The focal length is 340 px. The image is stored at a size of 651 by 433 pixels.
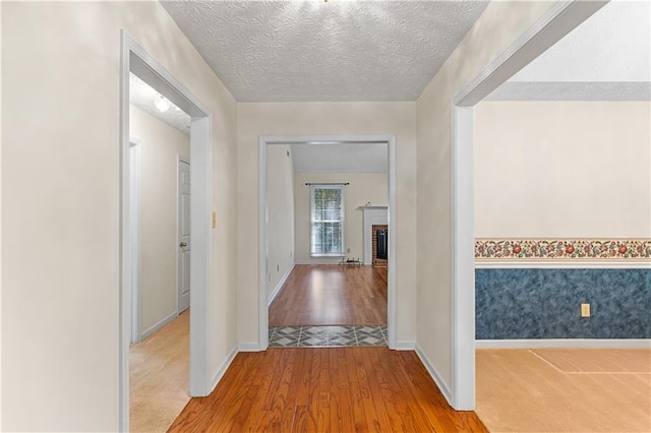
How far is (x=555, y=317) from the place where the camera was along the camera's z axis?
325cm

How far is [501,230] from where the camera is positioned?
3.29 m

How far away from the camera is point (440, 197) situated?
2564 millimetres

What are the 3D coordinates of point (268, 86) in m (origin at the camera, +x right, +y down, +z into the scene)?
(-0.50, -1.12, 2.90)

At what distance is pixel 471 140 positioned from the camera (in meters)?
2.28

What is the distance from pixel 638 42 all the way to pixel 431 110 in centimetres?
154

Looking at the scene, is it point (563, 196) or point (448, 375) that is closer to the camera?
point (448, 375)

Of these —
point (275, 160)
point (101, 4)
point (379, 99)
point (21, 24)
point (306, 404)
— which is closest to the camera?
point (21, 24)

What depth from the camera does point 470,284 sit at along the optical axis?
7.43ft

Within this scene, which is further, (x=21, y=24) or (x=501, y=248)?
(x=501, y=248)

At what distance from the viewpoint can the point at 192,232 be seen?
244cm

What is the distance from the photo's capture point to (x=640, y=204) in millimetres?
3256

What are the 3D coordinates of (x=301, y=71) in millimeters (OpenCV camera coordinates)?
(-186, -1130, 2615)

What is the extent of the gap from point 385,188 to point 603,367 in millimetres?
6918

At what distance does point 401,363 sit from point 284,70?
104 inches

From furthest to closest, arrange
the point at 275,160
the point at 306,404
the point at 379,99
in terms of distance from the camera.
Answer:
the point at 275,160, the point at 379,99, the point at 306,404

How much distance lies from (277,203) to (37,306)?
509cm

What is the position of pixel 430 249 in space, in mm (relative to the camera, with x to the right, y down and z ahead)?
(883, 277, 2812)

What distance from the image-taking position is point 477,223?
3275mm

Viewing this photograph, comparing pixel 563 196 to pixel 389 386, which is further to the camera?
pixel 563 196

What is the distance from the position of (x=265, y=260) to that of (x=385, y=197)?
6.56 m

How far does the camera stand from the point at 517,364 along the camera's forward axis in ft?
9.53

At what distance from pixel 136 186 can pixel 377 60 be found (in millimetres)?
2699
